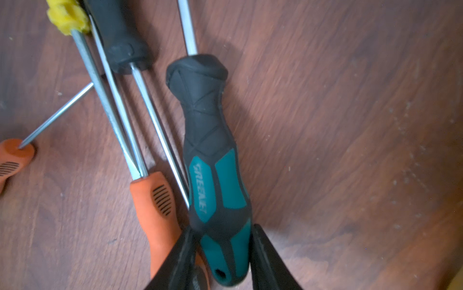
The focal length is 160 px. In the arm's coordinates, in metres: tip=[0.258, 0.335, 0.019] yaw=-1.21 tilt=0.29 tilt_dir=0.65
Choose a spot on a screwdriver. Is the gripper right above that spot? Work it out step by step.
Screwdriver: at (221, 215)
Where the gripper would land: (225, 235)
Gap right in the image ≈ -0.001 m
Gap up in the image ≈ 0.023 m
Image right, in the arm's axes = (cos(yaw), sin(yaw)) = (cos(-1.21), sin(-1.21)) = (0.353, -0.936)
Image up, in the arm's axes = (-sin(yaw), cos(yaw)) = (0.936, 0.353)
Move = gap right × image right + gap up × image up = -0.001 × (0.353, -0.936) + 0.023 × (0.936, 0.353) = (0.021, 0.009) m
New position = tip + move = (0.258, 0.335) + (0.021, 0.009) = (0.279, 0.344) m
Length of the move = √(0.021² + 0.009²) = 0.023 m
Lined up (within 0.02 m)? 0.023 ≥ 0.02, so no
